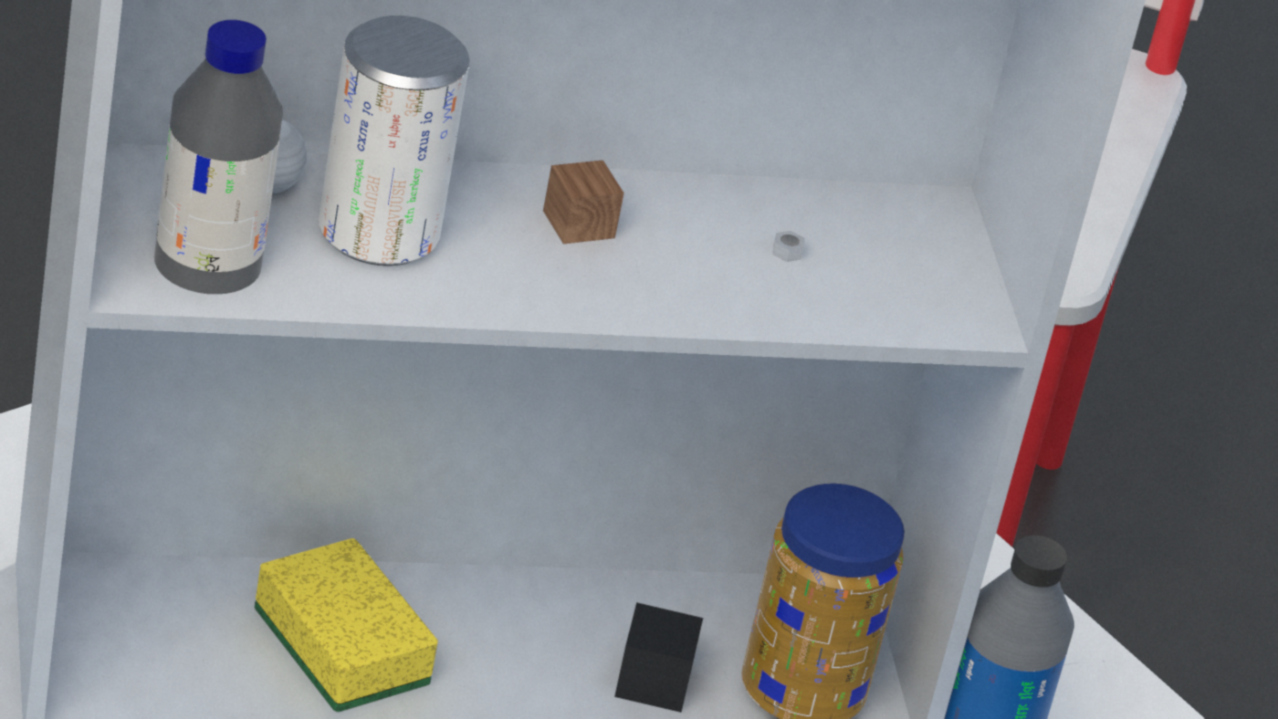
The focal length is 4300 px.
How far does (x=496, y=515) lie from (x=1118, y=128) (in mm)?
1350

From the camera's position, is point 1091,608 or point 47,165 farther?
point 47,165

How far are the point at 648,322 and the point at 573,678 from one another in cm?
29.8

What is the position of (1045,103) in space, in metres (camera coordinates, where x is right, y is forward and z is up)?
(0.219, 2.316, 0.138)

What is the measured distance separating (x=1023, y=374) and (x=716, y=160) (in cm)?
21.7

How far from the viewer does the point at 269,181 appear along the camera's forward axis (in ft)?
7.308

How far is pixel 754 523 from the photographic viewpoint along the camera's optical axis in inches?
101.67

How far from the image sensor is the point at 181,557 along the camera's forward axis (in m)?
2.533

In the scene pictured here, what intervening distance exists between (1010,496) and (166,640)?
4.396 ft

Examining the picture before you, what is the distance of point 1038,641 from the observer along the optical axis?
7.998ft

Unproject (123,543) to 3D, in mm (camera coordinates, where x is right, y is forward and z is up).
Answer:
(-302, 2522, -108)

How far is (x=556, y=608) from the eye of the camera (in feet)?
8.374

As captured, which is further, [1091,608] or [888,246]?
[1091,608]

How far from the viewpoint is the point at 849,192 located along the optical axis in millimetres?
2421

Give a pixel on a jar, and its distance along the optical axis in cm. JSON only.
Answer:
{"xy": [823, 603], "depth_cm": 244.1}

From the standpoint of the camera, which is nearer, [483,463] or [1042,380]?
[483,463]

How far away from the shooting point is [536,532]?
2562mm

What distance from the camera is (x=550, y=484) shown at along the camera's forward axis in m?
2.540

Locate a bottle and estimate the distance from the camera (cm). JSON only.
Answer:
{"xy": [1016, 639], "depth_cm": 243.7}
